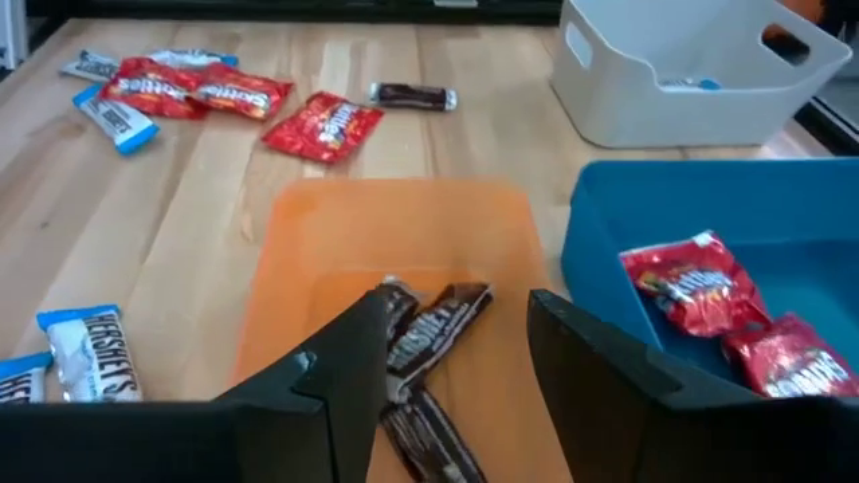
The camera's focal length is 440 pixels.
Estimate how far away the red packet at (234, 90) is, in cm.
38.6
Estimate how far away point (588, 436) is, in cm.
7.7
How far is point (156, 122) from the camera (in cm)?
35.4
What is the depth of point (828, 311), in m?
0.27
